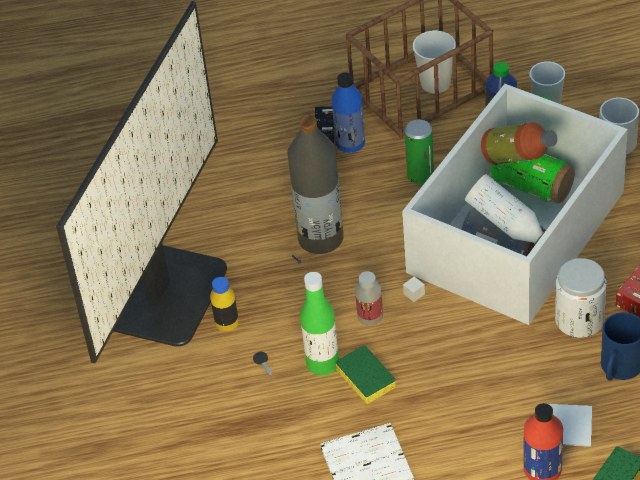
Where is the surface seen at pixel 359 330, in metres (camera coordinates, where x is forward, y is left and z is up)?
(3.539, -0.072, -0.166)

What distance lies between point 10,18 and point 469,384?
1417 millimetres

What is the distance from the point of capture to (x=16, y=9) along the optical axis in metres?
4.22

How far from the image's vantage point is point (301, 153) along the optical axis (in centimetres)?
349.5

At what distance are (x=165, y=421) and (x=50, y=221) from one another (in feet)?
1.84

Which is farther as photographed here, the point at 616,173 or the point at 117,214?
the point at 616,173

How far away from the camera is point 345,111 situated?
3.76 m

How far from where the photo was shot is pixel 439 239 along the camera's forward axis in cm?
349.4

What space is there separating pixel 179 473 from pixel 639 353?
828 millimetres

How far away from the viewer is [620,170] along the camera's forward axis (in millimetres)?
3653

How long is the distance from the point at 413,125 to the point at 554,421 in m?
0.75

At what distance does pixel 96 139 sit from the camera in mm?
3927

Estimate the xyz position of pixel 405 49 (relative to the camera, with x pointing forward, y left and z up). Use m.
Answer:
(3.982, -0.176, 0.392)

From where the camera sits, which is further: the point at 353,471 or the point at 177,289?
the point at 177,289

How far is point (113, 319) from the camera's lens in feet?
11.11

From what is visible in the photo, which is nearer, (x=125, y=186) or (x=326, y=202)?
(x=125, y=186)

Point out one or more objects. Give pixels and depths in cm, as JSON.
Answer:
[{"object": "bottle", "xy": [543, 444], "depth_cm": 319.9}]

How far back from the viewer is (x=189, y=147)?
3.56 m
